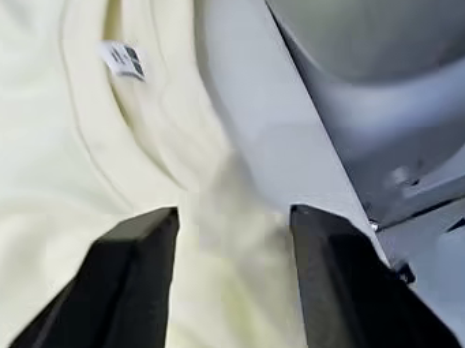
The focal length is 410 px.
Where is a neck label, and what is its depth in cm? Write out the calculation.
Position in the image: (123, 59)
Opposite edges: (100, 55), (142, 63)
Apparent size = sqrt((142 - 100)^2 + (63 - 55)^2) = 43 px
Real size: about 1.8 cm
Depth = focal length * real size / apparent size = 410 * 1.8 / 43 = 17.2 cm
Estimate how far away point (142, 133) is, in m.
0.154
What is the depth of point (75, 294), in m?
0.064
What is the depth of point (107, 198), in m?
0.153
